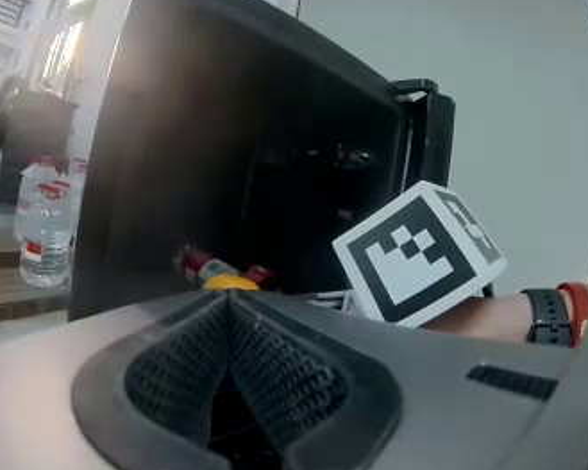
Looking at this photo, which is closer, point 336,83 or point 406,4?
point 336,83

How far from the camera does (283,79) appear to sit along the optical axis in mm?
291

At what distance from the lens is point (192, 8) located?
147 millimetres

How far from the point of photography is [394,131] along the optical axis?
1.222 feet

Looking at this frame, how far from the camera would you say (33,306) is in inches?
39.74

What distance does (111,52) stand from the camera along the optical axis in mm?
1746

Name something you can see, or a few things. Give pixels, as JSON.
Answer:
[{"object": "water bottle", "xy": [42, 226]}]

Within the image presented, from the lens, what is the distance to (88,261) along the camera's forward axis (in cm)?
15.9

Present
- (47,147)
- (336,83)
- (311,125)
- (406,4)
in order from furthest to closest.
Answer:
(47,147) > (406,4) > (311,125) > (336,83)

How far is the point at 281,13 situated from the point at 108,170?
0.697ft

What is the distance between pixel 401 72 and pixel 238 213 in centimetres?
132.1

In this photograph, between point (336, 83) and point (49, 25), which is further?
point (49, 25)

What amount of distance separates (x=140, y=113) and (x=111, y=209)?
0.235 ft

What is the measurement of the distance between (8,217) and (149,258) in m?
1.742

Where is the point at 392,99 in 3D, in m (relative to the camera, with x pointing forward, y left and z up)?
(0.351, -0.147, 0.182)

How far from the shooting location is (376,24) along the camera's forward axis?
1.300 metres

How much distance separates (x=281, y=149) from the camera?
0.464 meters

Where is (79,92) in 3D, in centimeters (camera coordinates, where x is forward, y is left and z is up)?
(197.2, 223.2, 141.7)
